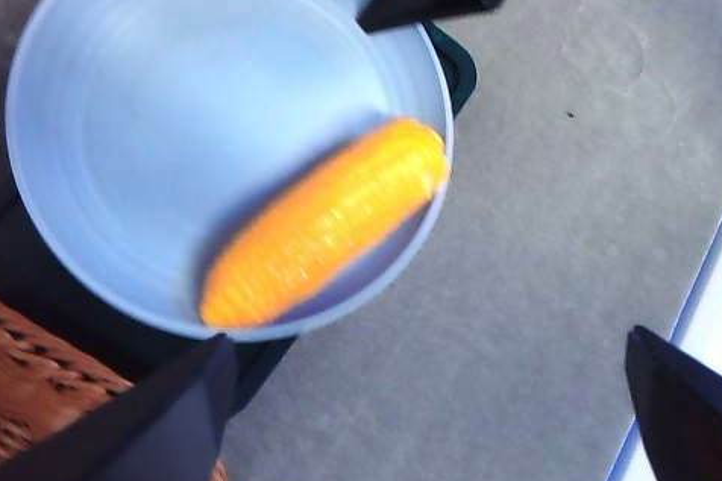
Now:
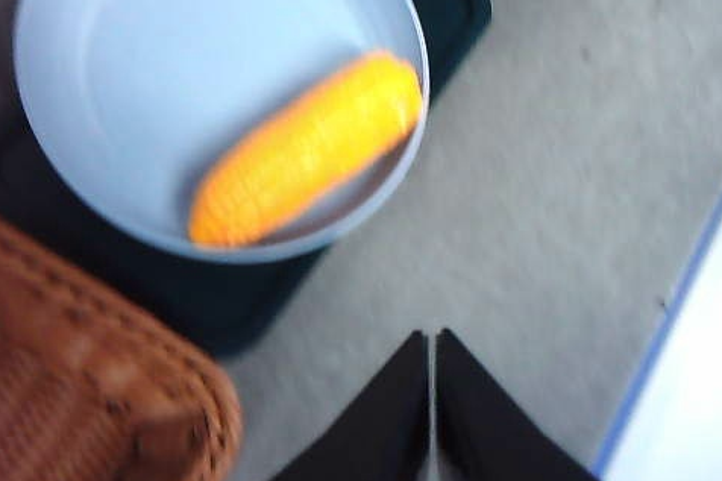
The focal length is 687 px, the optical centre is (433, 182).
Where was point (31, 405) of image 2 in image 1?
hidden
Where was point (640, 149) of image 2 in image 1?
[627, 203]
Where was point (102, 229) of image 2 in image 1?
[91, 298]
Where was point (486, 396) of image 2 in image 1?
on the gripper
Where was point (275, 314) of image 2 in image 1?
[264, 380]
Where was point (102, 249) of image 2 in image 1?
[91, 318]
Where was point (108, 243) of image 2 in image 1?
[97, 311]
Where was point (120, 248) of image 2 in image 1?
[109, 316]
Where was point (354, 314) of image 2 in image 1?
[343, 377]
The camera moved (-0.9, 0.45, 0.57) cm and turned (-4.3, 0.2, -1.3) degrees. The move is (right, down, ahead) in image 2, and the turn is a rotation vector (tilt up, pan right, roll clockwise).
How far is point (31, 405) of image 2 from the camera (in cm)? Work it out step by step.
Match in image 1: hidden, so can't triangulate
Estimated depth: about 31.3 cm
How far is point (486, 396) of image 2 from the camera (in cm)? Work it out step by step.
Match in image 1: it moves with the camera, so can't triangulate
Estimated depth: about 9.5 cm
